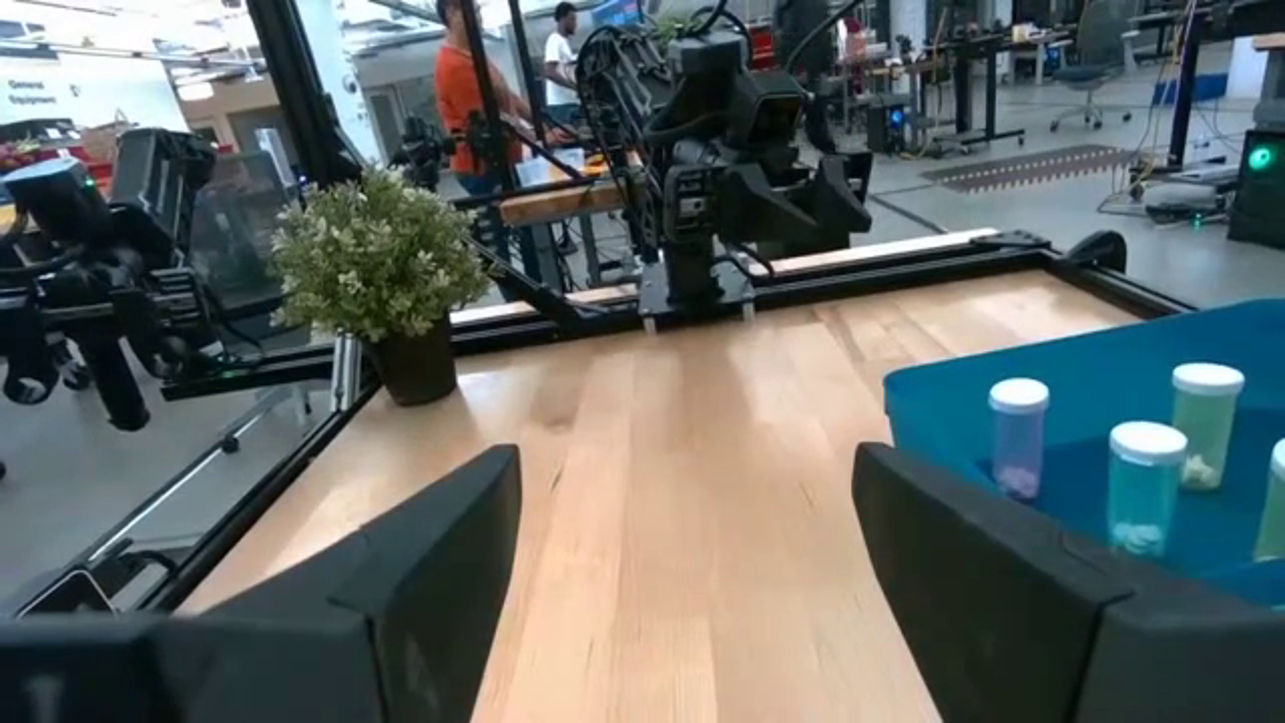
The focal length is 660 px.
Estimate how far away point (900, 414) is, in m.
0.357
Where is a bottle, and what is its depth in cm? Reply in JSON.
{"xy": [1207, 382], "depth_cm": 32.3}
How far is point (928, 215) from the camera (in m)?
3.181
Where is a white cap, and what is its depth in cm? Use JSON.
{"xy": [1149, 442], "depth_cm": 28.7}
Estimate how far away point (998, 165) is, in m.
3.899
